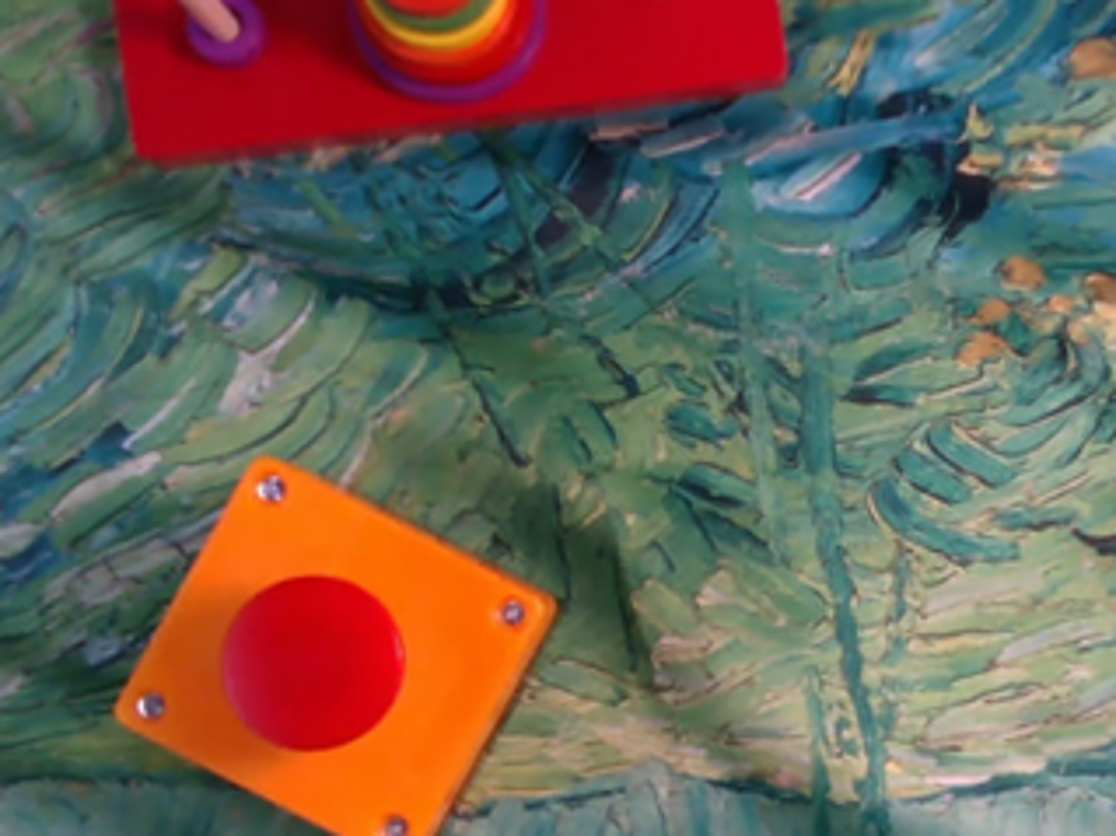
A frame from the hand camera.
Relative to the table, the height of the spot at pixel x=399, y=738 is 64mm.
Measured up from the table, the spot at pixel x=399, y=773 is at 62mm.
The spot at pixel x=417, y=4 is 51mm above the table.
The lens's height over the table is 445mm.
